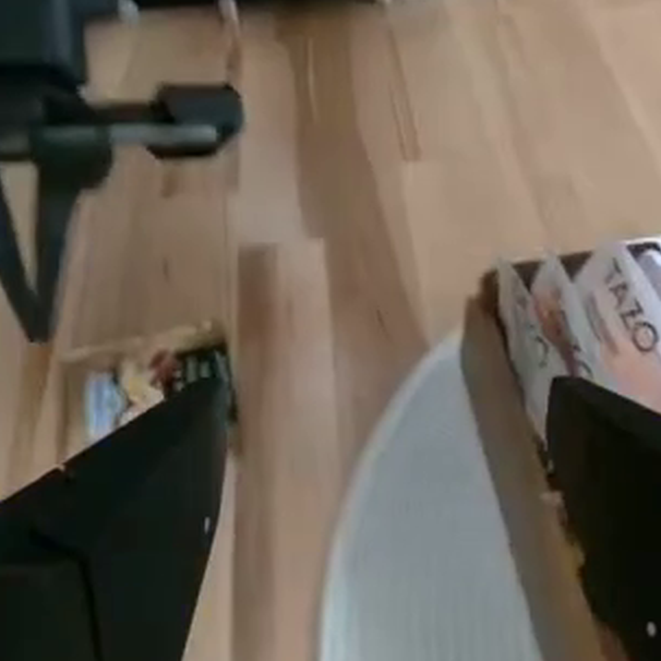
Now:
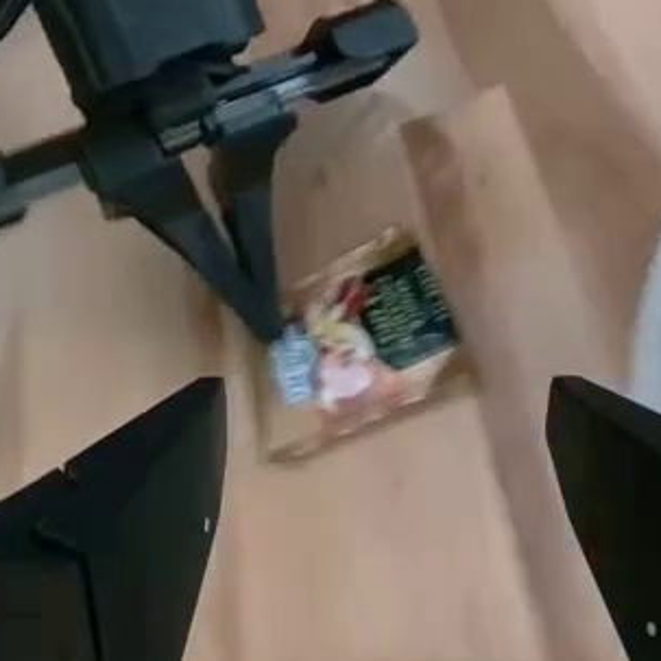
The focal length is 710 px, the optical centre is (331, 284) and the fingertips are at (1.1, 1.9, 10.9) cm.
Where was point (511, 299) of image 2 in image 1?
[284, 403]
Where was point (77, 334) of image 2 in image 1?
out of view
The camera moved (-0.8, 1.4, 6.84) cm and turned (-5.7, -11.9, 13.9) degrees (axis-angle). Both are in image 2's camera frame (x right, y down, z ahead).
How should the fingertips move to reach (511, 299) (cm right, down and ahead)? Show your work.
Same point in image 1: (284, 403)
Lens distortion: small
Corrected for the turn = (284, 403) rotated by (5.7, 11.9, -13.9) degrees = (452, 323)
Parallax in x = 452 - 511 = -59 px
Pixels from centre = 452 - 331 = 121 px
Depth = (focal length · move right - pixels from centre · move ahead) / parallax = (710 · (-0.8) - 121 · 6.84) / (-59) = (-568 - 827.64) / (-59) = -1395.64 / (-59) = 23.7 cm
Right of the camera = (x - centre x) · depth / focal length = (511 - 331) · 23.7 / 710 = 6.0 cm
Down from the camera = (y - centre y) · depth / focal length = (299 - 284) · 23.7 / 710 = 0.5 cm
Offset = (right, down, depth) - fingertips = (6.0, 0.5, 23.7) - (1.1, 1.9, 10.9) = (4.9, -1.4, 12.8) cm
Would the fingertips close on that exact spot? no
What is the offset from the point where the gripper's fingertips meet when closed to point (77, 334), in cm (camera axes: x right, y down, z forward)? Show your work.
Same point in image 1: out of view, so can't triangulate
Depth ≈ 31.2 cm
Right of the camera = (x - centre x) · depth / focal length = (77 - 331) · 31.2 / 710 = -11.2 cm
Down from the camera = (y - centre y) · depth / focal length = (334 - 284) · 31.2 / 710 = 2.2 cm
Offset = (right, down, depth) - fingertips = (-11.2, 2.2, 31.2) - (1.1, 1.9, 10.9) = (-12.3, 0.3, 20.3) cm
Would the fingertips close on that exact spot? no
